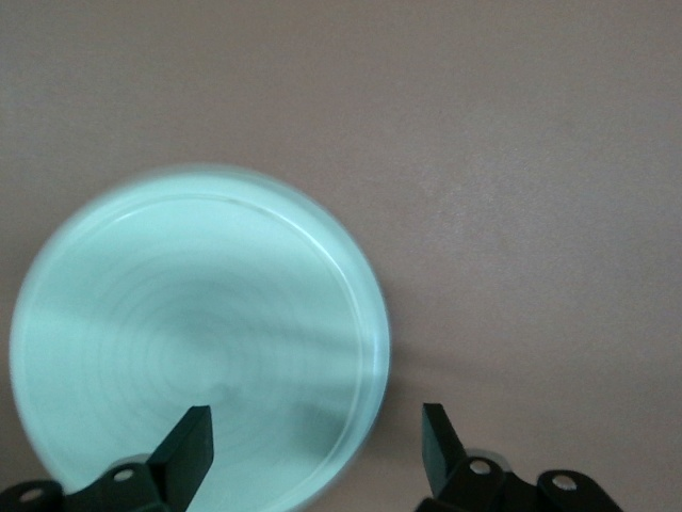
Aiming the tool tip at the plate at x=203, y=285 without moving forward requires 58 millimetres to the left and 47 millimetres up.
Ignoring sideways offset, the plate is ahead of the fingertips along the tool axis by 40 millimetres.
